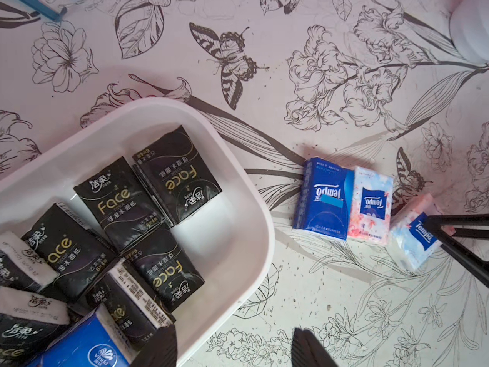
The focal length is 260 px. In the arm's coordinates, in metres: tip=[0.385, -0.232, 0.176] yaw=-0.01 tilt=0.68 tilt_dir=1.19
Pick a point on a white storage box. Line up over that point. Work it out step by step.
White storage box: pixel (226, 236)
Going straight down, the gripper lands at: (191, 283)
Error right in the picture ≈ 0.036 m
Error up in the picture ≈ 0.038 m
Picture right, in the arm's axes = (cos(yaw), sin(yaw)) = (cos(-0.01), sin(-0.01)) = (1.000, -0.010)
Picture up, in the arm's axes = (-sin(yaw), cos(yaw)) = (0.010, 1.000)
Move = error right × picture right + error up × picture up = 0.036 × (1.000, -0.010) + 0.038 × (0.010, 1.000) = (0.036, 0.038) m
Target = tip + move = (0.385, -0.232) + (0.036, 0.038) = (0.421, -0.194) m
Length of the move = √(0.036² + 0.038²) = 0.052 m
Lined up to begin with (within 0.02 m)? 0.052 ≥ 0.02, so no
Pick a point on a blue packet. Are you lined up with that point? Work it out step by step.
Blue packet: pixel (323, 207)
Going straight down, the gripper lands at: (191, 283)
Error right in the picture ≈ 0.127 m
Error up in the picture ≈ 0.064 m
Picture right, in the arm's axes = (cos(yaw), sin(yaw)) = (cos(-0.01), sin(-0.01)) = (1.000, -0.010)
Picture up, in the arm's axes = (-sin(yaw), cos(yaw)) = (0.010, 1.000)
Move = error right × picture right + error up × picture up = 0.127 × (1.000, -0.010) + 0.064 × (0.010, 1.000) = (0.128, 0.063) m
Target = tip + move = (0.385, -0.232) + (0.128, 0.063) = (0.513, -0.169) m
Length of the move = √(0.128² + 0.063²) = 0.143 m
Lined up (within 0.02 m)? 0.143 ≥ 0.02, so no
